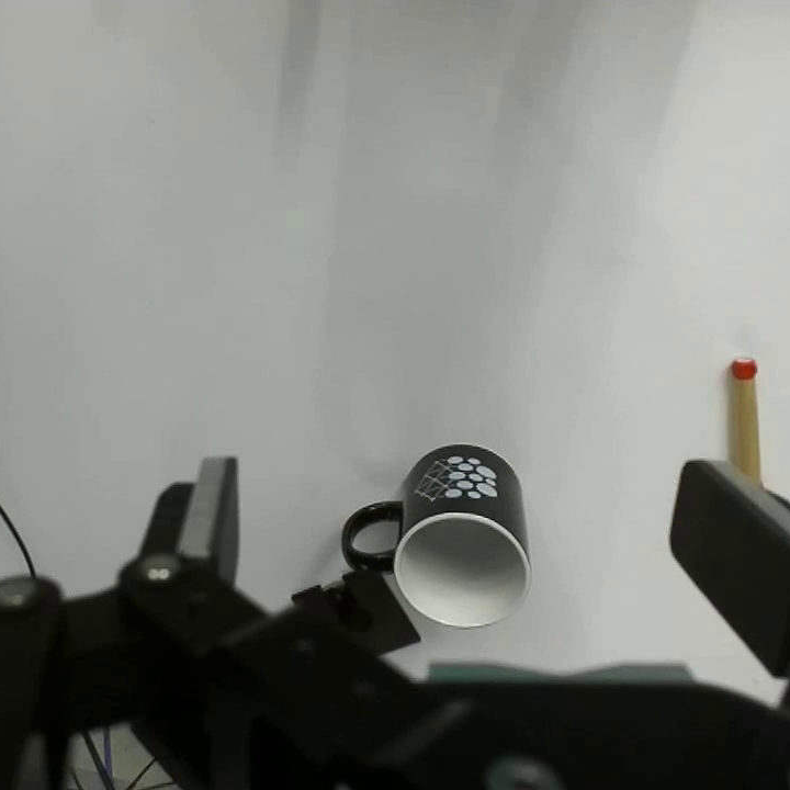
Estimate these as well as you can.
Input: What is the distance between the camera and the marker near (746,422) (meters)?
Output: 0.525 meters
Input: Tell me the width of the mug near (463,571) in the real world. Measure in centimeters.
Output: 10.5 centimeters
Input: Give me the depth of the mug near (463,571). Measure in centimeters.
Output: 52.0 centimeters
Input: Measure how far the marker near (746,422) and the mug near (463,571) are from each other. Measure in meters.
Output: 0.209 meters
